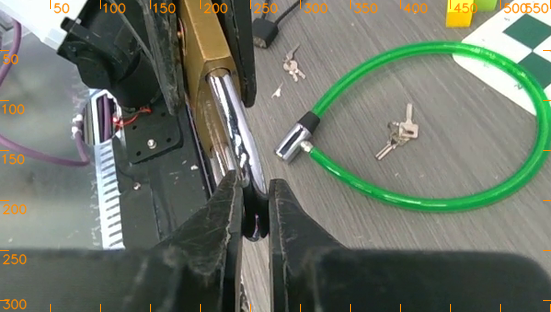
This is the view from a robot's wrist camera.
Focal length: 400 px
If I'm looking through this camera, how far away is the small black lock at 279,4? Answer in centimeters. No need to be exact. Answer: 53
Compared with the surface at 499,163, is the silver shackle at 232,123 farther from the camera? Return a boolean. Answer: false
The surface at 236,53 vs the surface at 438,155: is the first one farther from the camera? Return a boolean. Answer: false
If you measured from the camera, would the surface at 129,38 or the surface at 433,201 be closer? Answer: surface at 433,201
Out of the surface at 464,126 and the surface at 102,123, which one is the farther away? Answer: surface at 102,123
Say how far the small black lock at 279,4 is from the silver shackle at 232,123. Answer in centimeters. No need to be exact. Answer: 45
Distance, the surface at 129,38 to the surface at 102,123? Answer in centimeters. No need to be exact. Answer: 15
